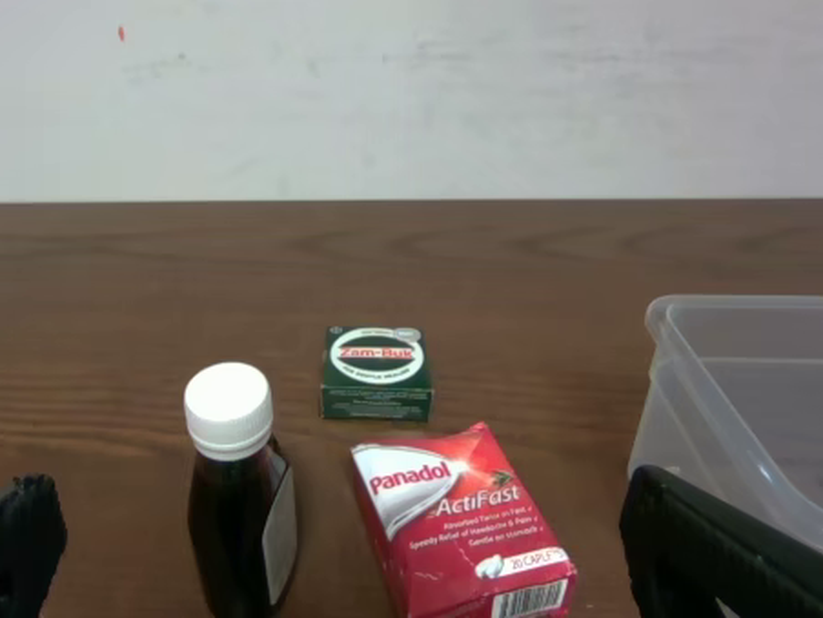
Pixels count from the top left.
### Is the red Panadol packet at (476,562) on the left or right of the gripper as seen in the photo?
Right

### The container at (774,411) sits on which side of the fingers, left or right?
Right

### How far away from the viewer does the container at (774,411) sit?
27.9 cm

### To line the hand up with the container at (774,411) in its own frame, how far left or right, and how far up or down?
Right 21.3 cm, then down 10.2 cm

